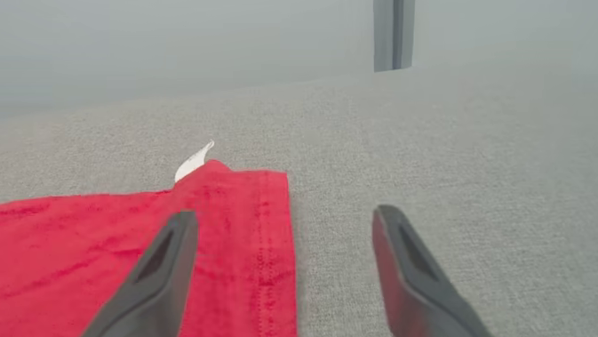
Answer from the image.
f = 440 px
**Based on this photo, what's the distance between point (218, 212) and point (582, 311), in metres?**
0.189 metres

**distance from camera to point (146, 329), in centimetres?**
7.5 centimetres

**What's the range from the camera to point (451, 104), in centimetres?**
38.4 centimetres

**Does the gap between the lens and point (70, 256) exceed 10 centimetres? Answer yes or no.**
yes

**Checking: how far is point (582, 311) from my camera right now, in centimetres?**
21.0 centimetres

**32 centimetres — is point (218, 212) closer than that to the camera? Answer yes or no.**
yes

